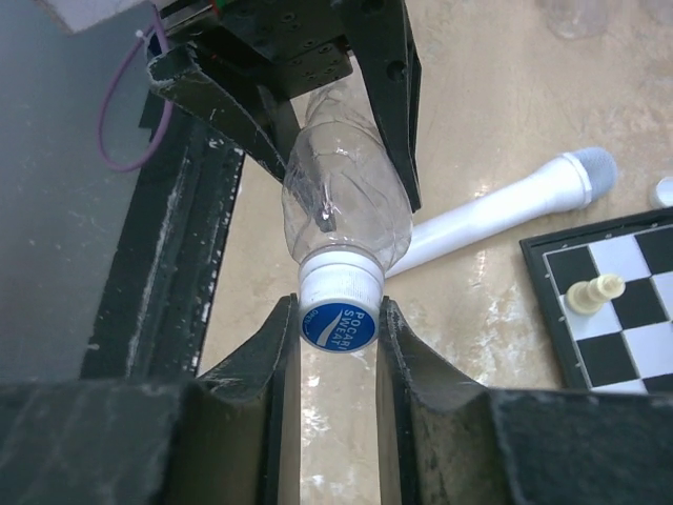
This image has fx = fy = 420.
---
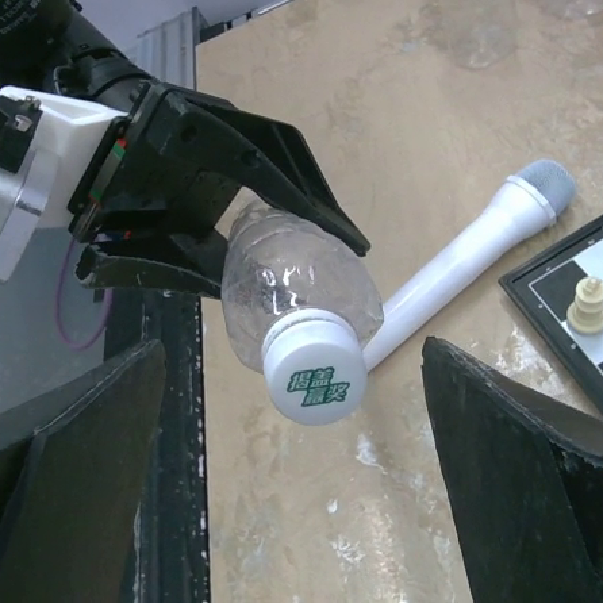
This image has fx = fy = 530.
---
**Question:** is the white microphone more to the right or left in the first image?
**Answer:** Right.

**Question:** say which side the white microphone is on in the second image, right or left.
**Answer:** Right.

